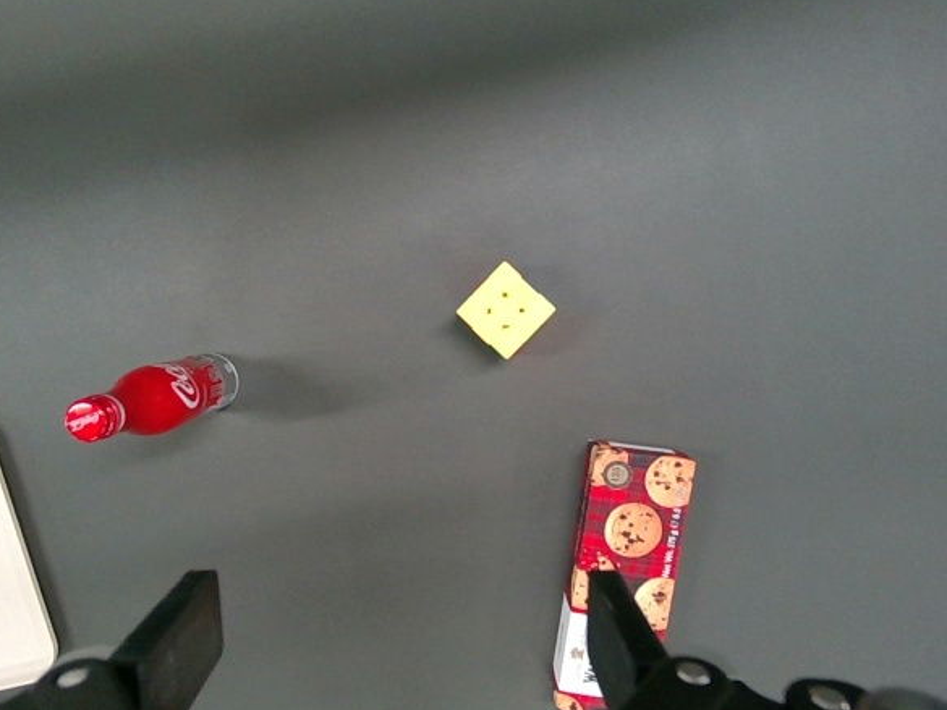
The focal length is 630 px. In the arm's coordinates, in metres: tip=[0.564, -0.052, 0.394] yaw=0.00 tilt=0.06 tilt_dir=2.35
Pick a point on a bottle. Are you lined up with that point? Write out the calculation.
Bottle: pixel (157, 398)
Where the gripper would land: (446, 386)
Offset right in the picture ≈ -0.201 m
Offset up in the picture ≈ 0.009 m
Picture right, in the arm's axes = (cos(yaw), sin(yaw)) = (cos(0.00), sin(0.00)) = (1.000, 0.000)
Picture up, in the arm's axes = (-sin(yaw), cos(yaw)) = (0.000, 1.000)
Move = offset right * picture right + offset up * picture up = -0.201 * (1.000, 0.000) + 0.009 * (0.000, 1.000) = (-0.201, 0.009) m
Goal = tip + move = (0.564, -0.052) + (-0.201, 0.009) = (0.363, -0.043) m
Distance to move = sqrt((-0.201)^2 + 0.009^2) = 0.201 m
Lined up (within 0.02 m)? 0.201 >= 0.02, so no
